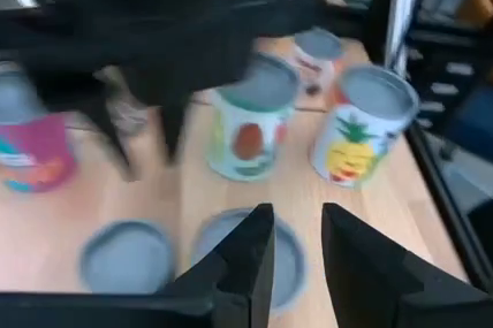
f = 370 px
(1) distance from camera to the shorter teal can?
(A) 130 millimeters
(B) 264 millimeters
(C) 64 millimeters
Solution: B
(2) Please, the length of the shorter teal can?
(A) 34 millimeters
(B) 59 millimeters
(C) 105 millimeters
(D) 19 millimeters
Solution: C
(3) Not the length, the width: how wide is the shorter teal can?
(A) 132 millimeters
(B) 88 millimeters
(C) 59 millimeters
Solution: C
